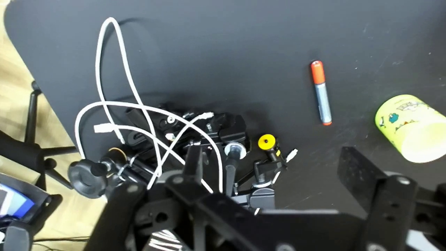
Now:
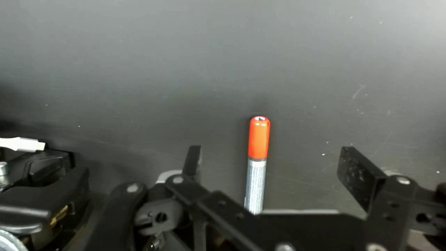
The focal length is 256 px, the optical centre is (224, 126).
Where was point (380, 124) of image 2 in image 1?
[385, 40]
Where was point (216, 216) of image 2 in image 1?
on the gripper
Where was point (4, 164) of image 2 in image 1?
[209, 123]
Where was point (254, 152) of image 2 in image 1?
[317, 81]
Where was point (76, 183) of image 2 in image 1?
[243, 121]
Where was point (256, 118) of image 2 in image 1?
[313, 62]
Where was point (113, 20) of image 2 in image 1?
[231, 42]
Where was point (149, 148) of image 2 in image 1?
[262, 97]
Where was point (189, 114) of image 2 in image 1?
[278, 73]
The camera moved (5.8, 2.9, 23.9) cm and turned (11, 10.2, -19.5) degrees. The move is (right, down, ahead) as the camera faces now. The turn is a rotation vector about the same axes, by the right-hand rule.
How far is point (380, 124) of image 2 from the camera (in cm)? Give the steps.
In image 1: (385, 40)
Lens distortion: small
Corrected for the turn = (385, 40) rotated by (-11, -10.2, 19.5) degrees = (334, 140)
Shift in x = 334 - 380 = -46 px
Pixels from centre = 334 - 224 = 110 px
Depth = (focal length · move right - pixels from centre · move ahead) / shift = (256 · 5.8 - 110 · 23.9) / (-46) = (1484.8 - 2629) / (-46) = -1144.2 / (-46) = 24.9 cm
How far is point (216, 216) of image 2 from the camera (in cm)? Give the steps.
In image 1: it moves with the camera, so can't triangulate
Estimated depth ≈ 8.5 cm
